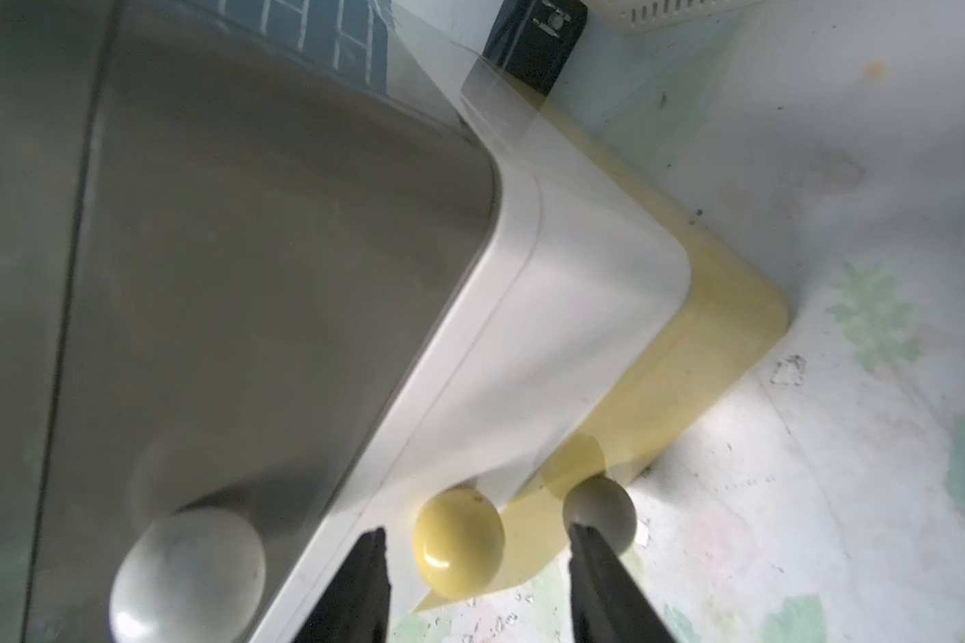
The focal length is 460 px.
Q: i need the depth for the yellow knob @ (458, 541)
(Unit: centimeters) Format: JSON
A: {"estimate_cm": 13.1}
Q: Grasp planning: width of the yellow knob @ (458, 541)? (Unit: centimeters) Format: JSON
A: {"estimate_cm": 2.6}
